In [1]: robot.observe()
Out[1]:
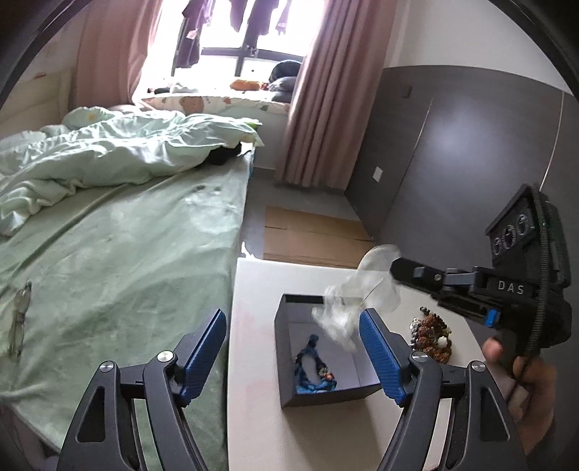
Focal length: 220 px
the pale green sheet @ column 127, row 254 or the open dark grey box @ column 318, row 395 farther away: the pale green sheet
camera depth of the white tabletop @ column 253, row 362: 22 centimetres
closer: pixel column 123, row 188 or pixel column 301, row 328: pixel column 301, row 328
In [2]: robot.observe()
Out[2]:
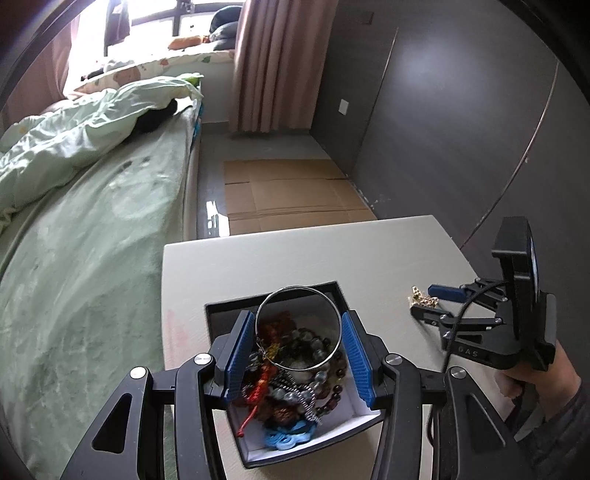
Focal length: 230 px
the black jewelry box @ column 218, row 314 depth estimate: 15 centimetres
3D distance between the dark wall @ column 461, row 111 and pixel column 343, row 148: 78 centimetres
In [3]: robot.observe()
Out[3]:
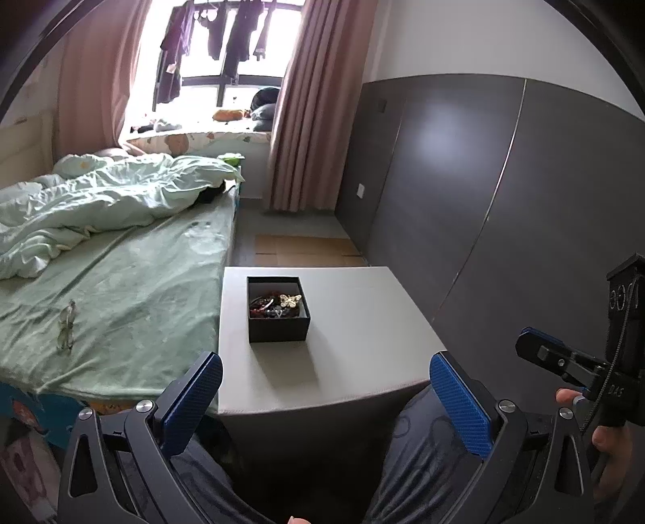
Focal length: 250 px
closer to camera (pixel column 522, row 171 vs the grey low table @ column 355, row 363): the grey low table @ column 355, row 363
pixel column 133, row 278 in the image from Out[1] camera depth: 26 centimetres
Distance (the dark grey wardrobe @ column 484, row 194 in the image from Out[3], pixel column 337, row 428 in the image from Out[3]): 81 centimetres
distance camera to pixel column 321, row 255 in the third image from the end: 111 centimetres
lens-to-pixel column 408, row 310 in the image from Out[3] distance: 54 centimetres
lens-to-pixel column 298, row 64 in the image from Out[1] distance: 127 centimetres
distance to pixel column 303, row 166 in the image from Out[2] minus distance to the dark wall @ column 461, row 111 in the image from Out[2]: 75 centimetres
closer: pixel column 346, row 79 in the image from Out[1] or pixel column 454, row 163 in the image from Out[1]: pixel column 454, row 163 in the image from Out[1]
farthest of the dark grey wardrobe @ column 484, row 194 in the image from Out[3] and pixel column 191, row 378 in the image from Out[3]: the dark grey wardrobe @ column 484, row 194 in the image from Out[3]
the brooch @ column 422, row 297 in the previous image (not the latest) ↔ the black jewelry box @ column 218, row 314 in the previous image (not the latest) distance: 23 centimetres
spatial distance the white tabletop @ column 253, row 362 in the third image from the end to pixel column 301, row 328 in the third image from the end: 7 centimetres
